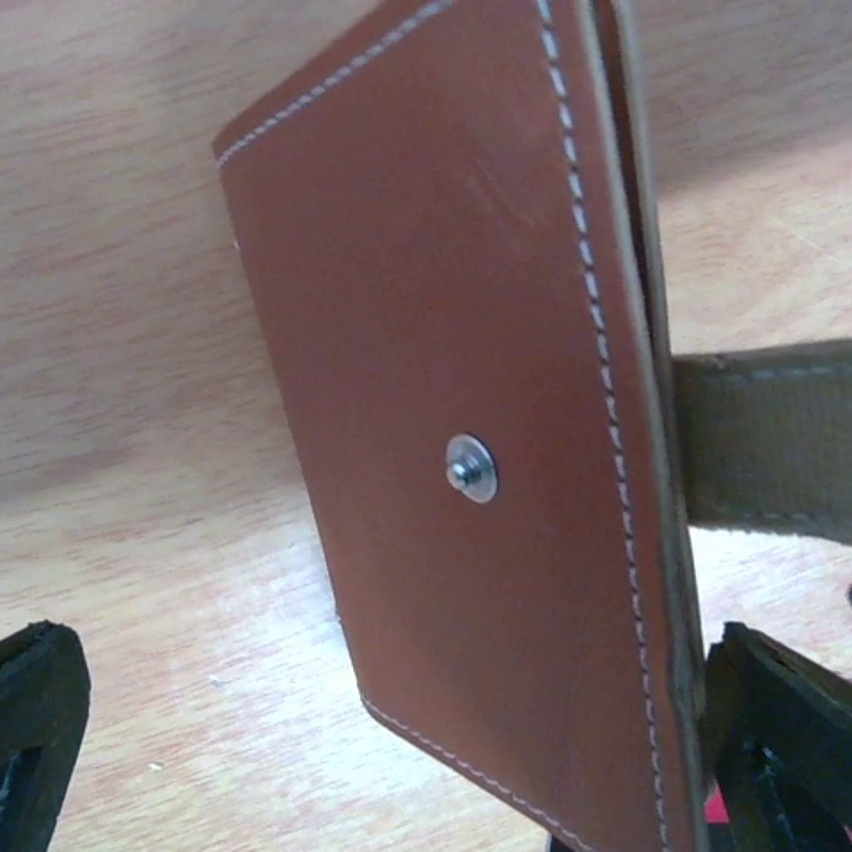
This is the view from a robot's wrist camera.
Input: If someone said the strap at column 819, row 439 is to the right of the leather at column 449, row 258 in this photo, would they be wrong?
Output: no
Input: A person stands across from the camera looking straight at it. To that person, is the strap at column 819, row 439 on the right or left side of the leather at column 449, row 258?
Output: left
Input: Turn the image a quarter turn anticlockwise: which of the leather at column 449, row 258 or the strap at column 819, row 439 is then nearer the right-hand edge?
Output: the strap
